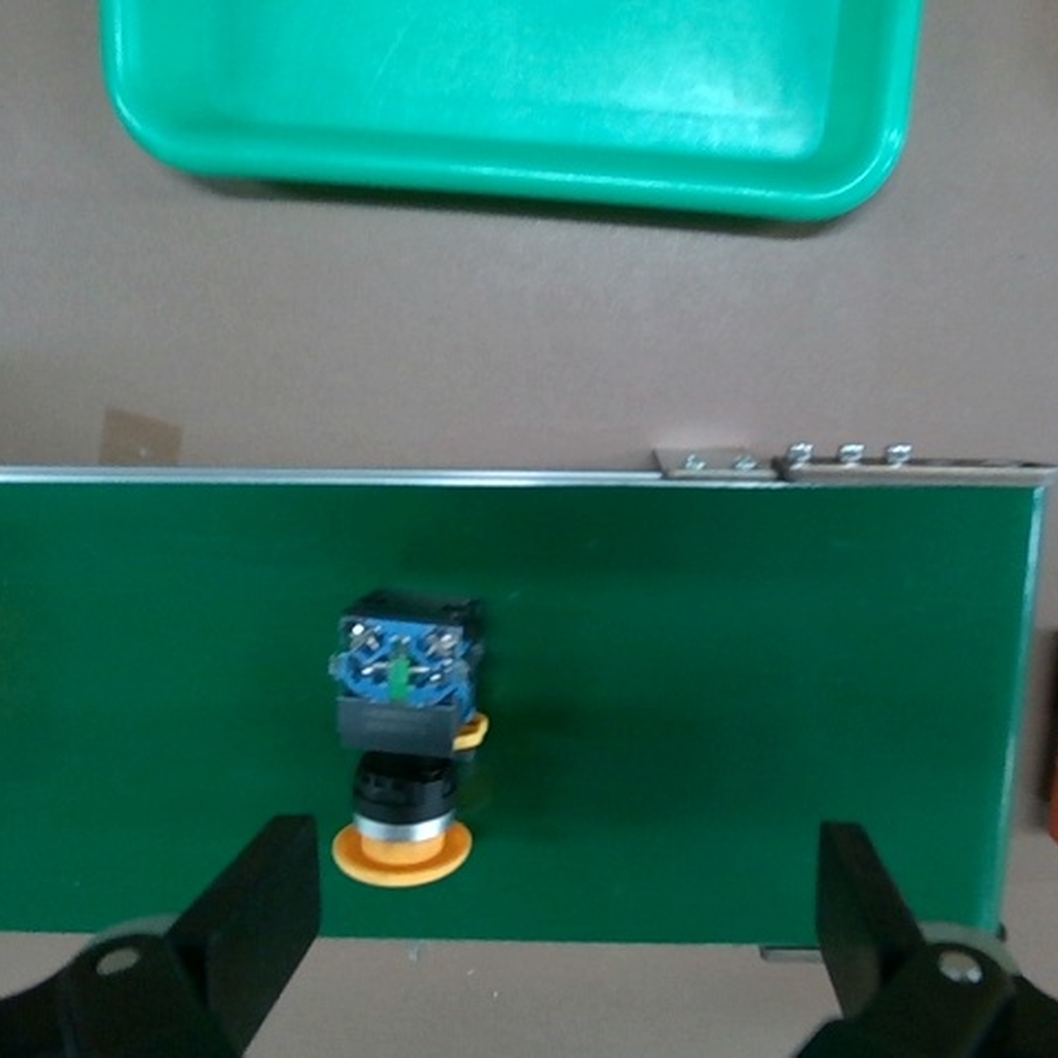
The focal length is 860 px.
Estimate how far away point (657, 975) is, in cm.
35.4
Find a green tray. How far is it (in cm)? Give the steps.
Location: (761, 109)
Endpoints: (117, 110), (907, 110)
Apparent span = 907 - 117 = 790 px
Real span: about 24.9 cm
Distance = focal length * real span / apparent span = 860 * 24.9 / 790 = 27.1 cm
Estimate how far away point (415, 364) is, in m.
0.306
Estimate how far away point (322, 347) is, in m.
0.306
